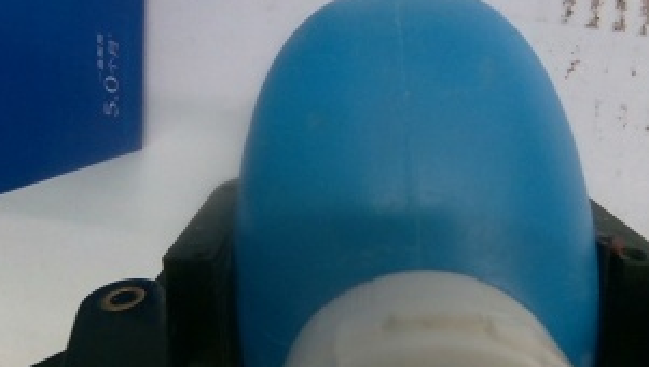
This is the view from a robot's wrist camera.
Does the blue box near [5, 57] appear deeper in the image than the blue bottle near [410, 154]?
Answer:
yes
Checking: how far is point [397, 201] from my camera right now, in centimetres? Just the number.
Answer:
7.0
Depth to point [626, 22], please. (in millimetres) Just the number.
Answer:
198
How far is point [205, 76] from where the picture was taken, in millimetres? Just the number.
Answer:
224
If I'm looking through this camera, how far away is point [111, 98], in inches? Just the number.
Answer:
7.9
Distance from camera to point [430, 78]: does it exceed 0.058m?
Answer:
yes
